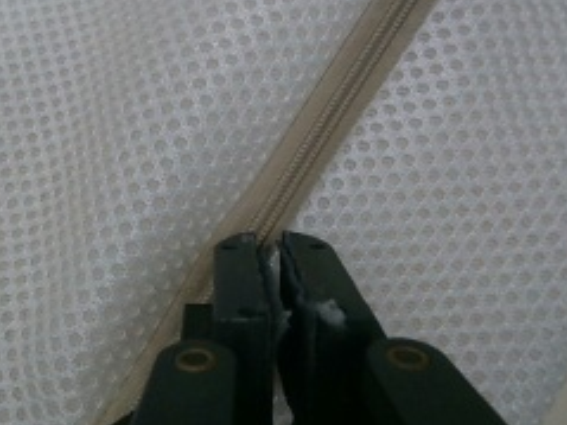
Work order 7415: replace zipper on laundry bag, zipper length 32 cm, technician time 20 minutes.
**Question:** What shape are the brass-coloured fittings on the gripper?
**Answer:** Round, like small rings

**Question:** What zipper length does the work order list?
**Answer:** The work order lists a zipper length of 32 cm.

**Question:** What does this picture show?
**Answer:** It shows a black two-fingered gripper at a beige zipper on white mesh fabric.

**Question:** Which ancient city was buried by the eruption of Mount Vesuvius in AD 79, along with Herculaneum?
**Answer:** Pompeii was buried by the eruption of Mount Vesuvius in AD 79.

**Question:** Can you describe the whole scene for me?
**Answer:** A dark gripper with two fingers reaches in from the bottom of the view, its tips close together over a beige zipper. The zipper runs diagonally across white mesh fabric covered in small holes. The light is rather dim, and the fabric fills nearly all of the background.

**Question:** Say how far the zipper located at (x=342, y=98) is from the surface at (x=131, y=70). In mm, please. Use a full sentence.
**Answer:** In the real scene, the zipper located at (x=342, y=98) and the surface at (x=131, y=70) are separated by 44 millimeters, point to point.

